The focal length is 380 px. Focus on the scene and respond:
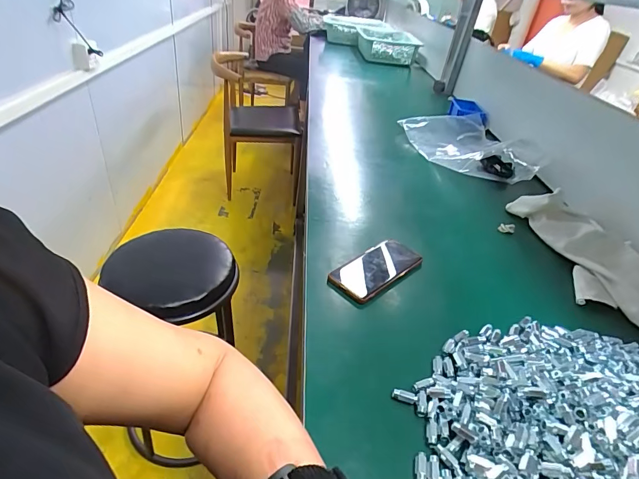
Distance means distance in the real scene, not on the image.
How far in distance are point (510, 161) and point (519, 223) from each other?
336 millimetres

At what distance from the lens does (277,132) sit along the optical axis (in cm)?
217.4

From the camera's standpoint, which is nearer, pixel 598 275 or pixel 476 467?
pixel 476 467

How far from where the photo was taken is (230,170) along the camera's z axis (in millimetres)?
2522

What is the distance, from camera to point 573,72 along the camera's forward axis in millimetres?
2097

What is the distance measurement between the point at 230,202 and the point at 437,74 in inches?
59.62

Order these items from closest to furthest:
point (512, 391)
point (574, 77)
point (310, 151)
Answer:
point (512, 391)
point (310, 151)
point (574, 77)

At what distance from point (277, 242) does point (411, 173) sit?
3.697 ft

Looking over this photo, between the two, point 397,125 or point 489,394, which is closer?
point 489,394

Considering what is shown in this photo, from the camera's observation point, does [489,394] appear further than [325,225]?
No

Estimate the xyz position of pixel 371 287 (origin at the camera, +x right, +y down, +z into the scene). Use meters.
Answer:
(0.079, 0.073, 0.592)

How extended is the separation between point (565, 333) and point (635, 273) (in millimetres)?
215

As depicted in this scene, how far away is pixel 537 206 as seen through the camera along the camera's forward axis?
79.1cm

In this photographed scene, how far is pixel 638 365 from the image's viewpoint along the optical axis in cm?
47.8

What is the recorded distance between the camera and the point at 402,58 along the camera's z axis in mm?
2323

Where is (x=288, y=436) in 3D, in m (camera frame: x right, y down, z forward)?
(-0.021, 0.135, 0.264)

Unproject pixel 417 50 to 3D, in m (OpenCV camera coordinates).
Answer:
(0.557, -1.086, 2.205)

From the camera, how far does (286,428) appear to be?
271 millimetres

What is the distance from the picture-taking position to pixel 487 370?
46.4 centimetres

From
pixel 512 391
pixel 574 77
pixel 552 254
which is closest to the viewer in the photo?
pixel 512 391

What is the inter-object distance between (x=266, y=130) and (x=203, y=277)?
151.1 centimetres

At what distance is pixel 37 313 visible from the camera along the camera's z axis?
0.599 feet

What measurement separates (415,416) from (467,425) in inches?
2.16
